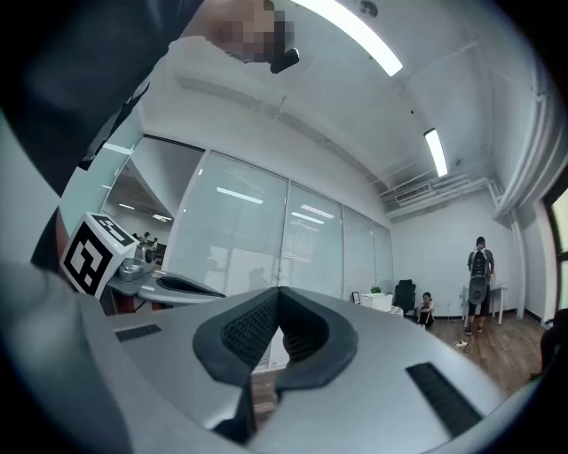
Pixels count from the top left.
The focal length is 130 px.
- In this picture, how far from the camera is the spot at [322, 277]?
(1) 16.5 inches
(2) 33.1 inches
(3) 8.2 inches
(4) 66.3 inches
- (4)
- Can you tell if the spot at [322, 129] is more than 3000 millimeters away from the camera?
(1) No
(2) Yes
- (1)
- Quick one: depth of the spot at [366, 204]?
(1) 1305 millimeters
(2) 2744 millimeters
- (2)
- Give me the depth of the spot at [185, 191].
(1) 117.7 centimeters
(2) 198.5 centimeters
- (1)
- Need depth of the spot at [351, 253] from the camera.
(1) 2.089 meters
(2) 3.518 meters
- (1)
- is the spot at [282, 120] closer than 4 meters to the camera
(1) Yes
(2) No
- (1)
